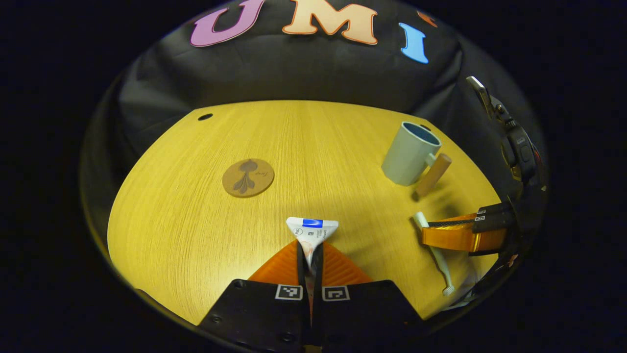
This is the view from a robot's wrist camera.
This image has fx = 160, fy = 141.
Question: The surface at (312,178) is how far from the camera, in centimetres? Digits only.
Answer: 23.6

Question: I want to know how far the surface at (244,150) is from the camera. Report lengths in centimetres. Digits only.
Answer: 28.4

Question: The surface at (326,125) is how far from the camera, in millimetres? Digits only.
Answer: 376

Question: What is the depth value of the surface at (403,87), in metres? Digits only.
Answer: 0.480

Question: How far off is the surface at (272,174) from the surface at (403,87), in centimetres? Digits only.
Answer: 67.6

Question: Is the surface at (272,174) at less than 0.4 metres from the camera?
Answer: yes

